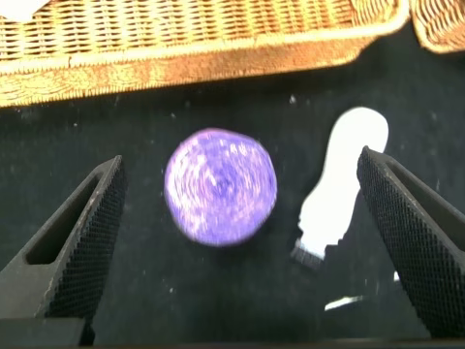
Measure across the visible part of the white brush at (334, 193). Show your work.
Physical size ≈ 14.9 cm
Opposite edges: (305, 263), (370, 110)
Size in pixels = √((370 - 305)² + (263 - 110)²) = 166 px
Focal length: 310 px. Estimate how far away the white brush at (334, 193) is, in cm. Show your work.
Distance = focal length × physical size / size in pixels = 310 × 14.9 / 166 = 27.8 cm
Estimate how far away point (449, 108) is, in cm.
32.2
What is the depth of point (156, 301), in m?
0.26
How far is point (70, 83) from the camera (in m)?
0.25
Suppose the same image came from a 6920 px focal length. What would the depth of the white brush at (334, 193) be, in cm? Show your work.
Distance = focal length × physical size / size in pixels = 6920 × 14.9 / 166 = 621.1 cm
